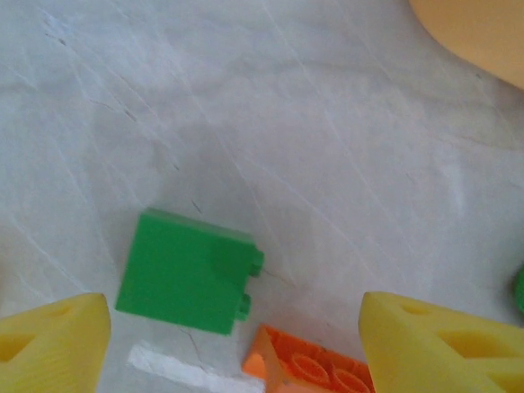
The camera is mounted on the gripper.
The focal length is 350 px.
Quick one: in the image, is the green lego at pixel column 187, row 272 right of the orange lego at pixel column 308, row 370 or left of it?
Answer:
left
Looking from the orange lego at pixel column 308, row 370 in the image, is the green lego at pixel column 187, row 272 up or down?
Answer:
up
